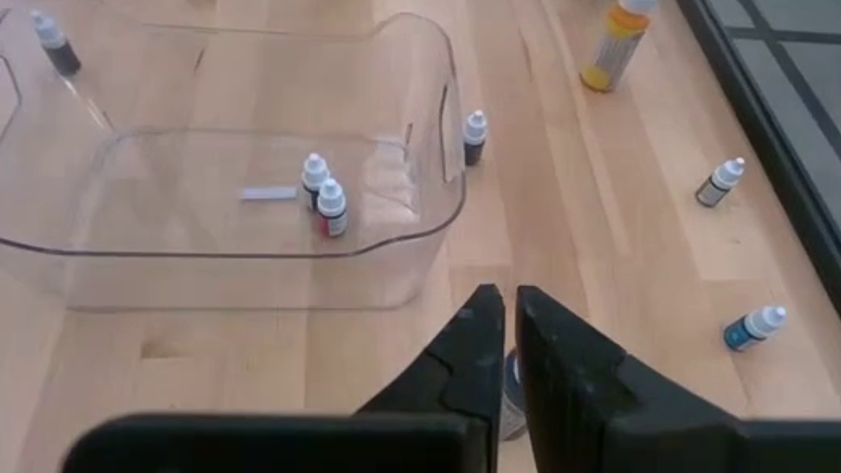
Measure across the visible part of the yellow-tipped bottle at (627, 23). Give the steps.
Physical size: about 3.3 cm
Opposite edges: (607, 13), (643, 32)
Size in the image = sqrt((643 - 607)^2 + (32 - 13)^2) = 41 px
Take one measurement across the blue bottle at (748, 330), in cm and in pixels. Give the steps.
Physical size: about 4.4 cm
Opposite edges: (725, 342), (785, 312)
Size in the image = sqrt((785 - 725)^2 + (342 - 312)^2) = 67 px
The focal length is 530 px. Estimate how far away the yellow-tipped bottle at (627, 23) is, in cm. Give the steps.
Distance = focal length * physical size / size in the image = 530 * 3.3 / 41 = 42.7 cm
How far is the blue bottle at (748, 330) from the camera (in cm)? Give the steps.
Distance = focal length * physical size / size in the image = 530 * 4.4 / 67 = 34.8 cm
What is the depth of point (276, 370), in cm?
30.0
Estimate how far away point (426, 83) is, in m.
0.449
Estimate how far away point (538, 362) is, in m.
0.085
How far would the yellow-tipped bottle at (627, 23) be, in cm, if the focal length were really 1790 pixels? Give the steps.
Distance = focal length * physical size / size in the image = 1790 * 3.3 / 41 = 144.1 cm
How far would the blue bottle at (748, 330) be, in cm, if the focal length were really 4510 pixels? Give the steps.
Distance = focal length * physical size / size in the image = 4510 * 4.4 / 67 = 296.2 cm
